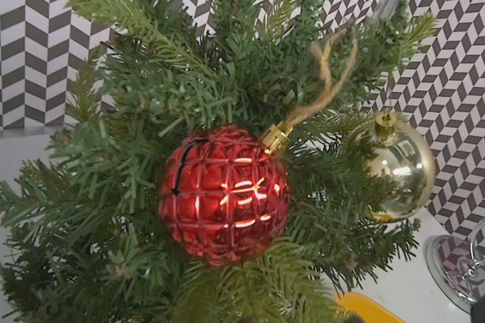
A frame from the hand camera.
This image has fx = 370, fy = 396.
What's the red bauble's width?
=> Roughly 5.2 cm.
